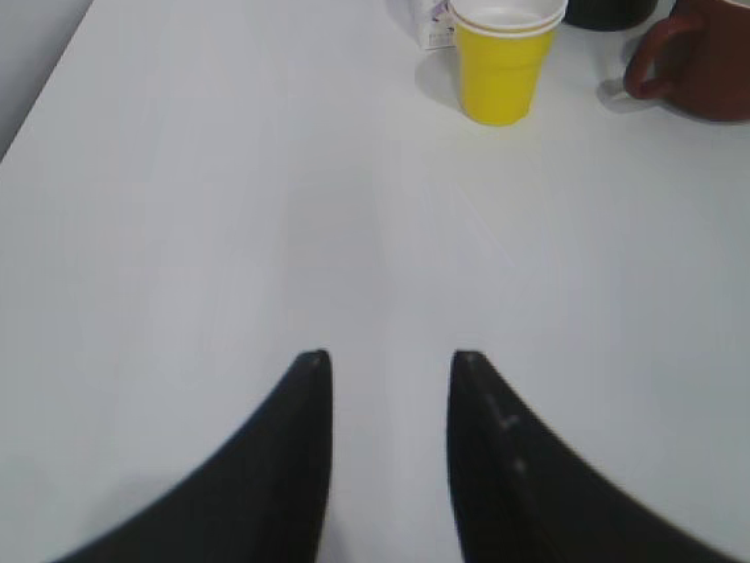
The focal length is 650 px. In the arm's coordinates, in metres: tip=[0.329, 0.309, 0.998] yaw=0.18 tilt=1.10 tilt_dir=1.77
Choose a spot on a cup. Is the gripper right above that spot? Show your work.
Cup: pixel (722, 53)
Where the gripper would land: below the image
Offset right in the image ≈ 0.206 m
Offset up in the image ≈ 0.294 m
Image right, in the arm's axes = (cos(yaw), sin(yaw)) = (cos(0.18), sin(0.18)) = (0.984, 0.179)
Image up, in the arm's axes = (-sin(yaw), cos(yaw)) = (-0.179, 0.984)
Move = offset right · image right + offset up · image up = 0.206 · (0.984, 0.179) + 0.294 · (-0.179, 0.984) = (0.150, 0.326) m
New position = tip + move = (0.329, 0.309) + (0.150, 0.326) = (0.479, 0.635) m
Length of the move = √(0.150² + 0.326²) = 0.359 m
Lined up (within 0.02 m)? 0.359 ≥ 0.02, so no
